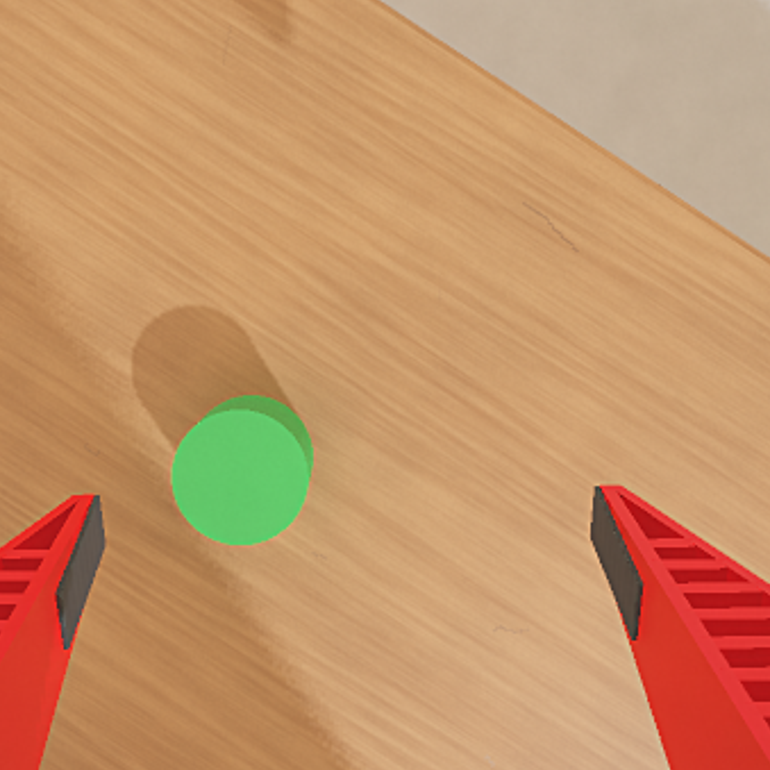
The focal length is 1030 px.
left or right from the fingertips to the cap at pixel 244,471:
Left.
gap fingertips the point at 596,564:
140 mm.
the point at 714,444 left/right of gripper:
Right.
